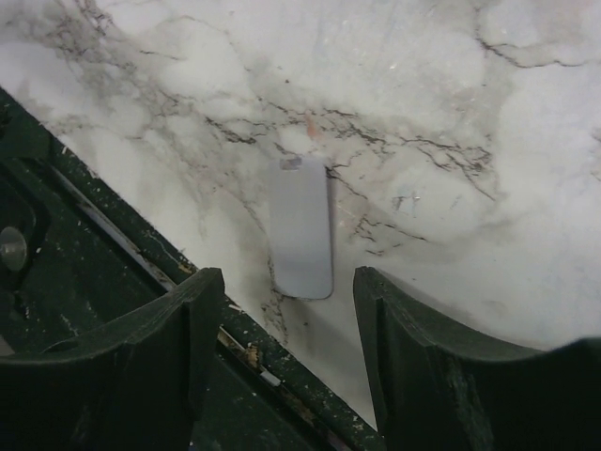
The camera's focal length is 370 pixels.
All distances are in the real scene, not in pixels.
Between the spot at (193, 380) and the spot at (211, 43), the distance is 14.6 cm.
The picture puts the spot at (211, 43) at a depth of 17.1 cm.
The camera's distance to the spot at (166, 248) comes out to 21.5 cm.
